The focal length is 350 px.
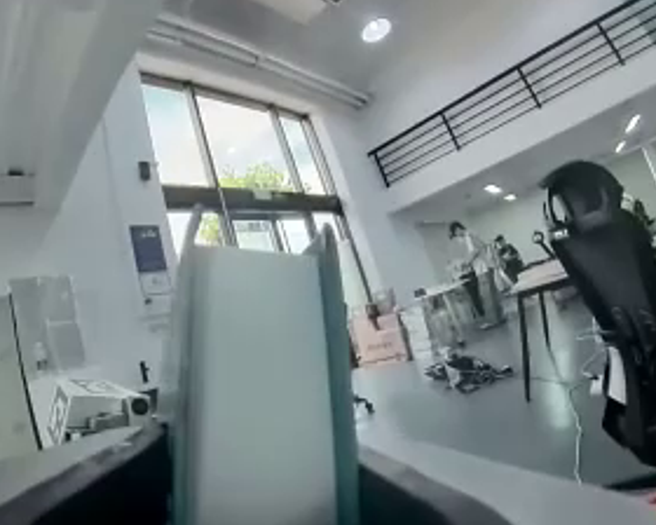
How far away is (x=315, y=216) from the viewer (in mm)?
5701

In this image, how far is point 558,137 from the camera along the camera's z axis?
5.174 metres

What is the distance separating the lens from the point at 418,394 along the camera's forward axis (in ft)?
10.617

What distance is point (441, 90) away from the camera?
6.086 meters

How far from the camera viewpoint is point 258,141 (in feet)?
17.200

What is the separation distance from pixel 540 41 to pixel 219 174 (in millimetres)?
5446

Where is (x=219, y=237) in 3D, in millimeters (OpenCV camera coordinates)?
(-1282, -295, 4035)

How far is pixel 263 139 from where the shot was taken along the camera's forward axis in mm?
5353

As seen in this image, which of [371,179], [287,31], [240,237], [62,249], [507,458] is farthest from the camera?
[371,179]

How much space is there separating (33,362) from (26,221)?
4.088 ft

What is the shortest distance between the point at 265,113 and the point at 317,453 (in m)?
6.208

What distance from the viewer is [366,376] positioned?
4.478m

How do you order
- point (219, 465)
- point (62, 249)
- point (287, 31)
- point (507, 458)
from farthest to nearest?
point (287, 31)
point (62, 249)
point (507, 458)
point (219, 465)

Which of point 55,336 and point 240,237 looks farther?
point 240,237

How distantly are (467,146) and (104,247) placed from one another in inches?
229.70

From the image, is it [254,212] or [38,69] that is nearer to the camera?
[38,69]

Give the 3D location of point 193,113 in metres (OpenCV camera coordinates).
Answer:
(-1.769, -2.058, 4.333)

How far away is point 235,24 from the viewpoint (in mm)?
4513

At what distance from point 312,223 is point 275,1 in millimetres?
3389

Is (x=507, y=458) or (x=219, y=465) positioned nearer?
(x=219, y=465)

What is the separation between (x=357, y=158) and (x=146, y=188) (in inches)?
176.96

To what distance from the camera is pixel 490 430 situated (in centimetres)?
208.5

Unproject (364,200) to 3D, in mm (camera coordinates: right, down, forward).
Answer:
(663, -1102, 6365)
